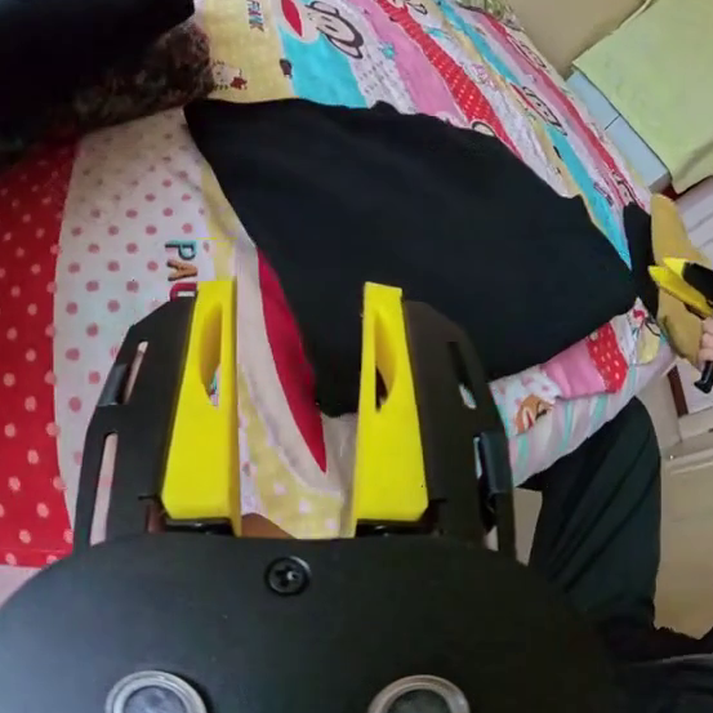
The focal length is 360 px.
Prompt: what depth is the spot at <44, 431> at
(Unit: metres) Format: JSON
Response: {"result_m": 0.192}

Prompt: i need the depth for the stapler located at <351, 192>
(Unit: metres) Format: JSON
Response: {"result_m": null}

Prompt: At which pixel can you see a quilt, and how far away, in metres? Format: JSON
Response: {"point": [3, 333], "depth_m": 0.191}

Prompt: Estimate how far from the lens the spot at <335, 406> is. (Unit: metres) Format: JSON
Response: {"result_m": 0.298}

